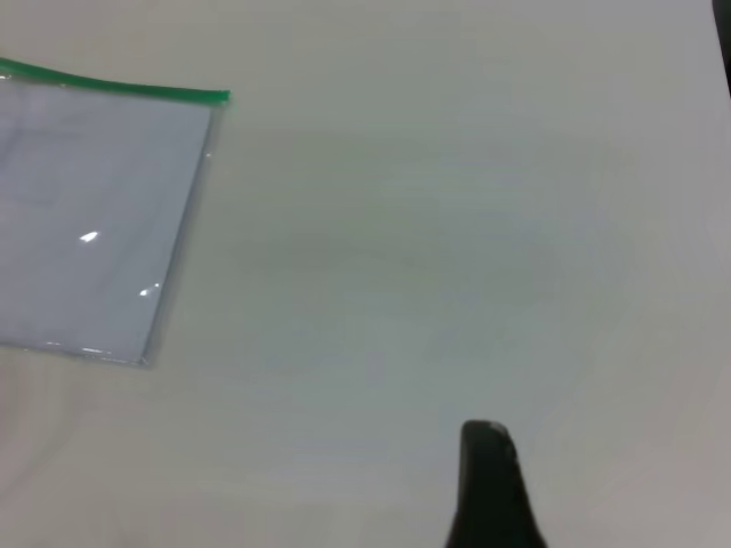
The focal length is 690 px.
Range to the bag at pixel (93, 217)?
537 mm
Which is the far one, point (723, 427) or point (624, 185)?
Point (624, 185)
Depth reading at point (645, 270)?
518 mm
If you stretched a string from the bag at pixel (93, 217) straight to point (88, 217), how long would it be?
3 mm
what depth is point (27, 362) at
493 mm
Work out how far point (675, 284) is from point (619, 147).
121 mm
What depth would a depth sensor at the camera report for point (619, 147)?
560 mm
What depth does the camera see point (88, 217) at?
537 mm
